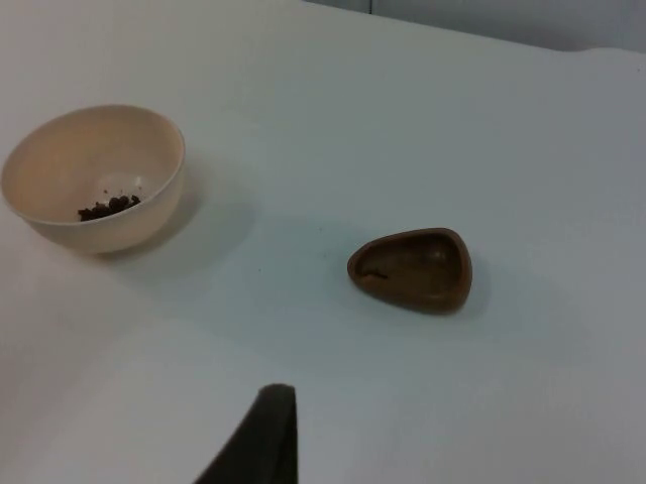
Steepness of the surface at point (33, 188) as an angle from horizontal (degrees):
68
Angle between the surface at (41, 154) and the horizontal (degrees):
70
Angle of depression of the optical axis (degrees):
48
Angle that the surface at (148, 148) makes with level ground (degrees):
73
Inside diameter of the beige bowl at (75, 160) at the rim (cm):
13.6
